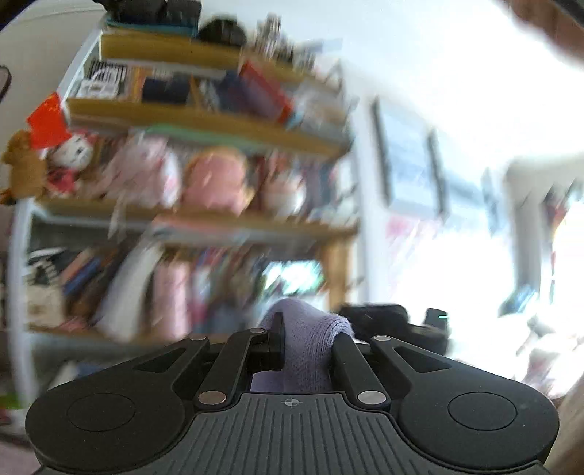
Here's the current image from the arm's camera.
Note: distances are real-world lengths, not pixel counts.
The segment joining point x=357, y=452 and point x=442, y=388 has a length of 3.1 cm.
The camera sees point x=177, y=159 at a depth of 58.8 cm.
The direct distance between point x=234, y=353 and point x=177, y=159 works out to 62.4 cm.
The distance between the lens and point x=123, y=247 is 55.2 cm.
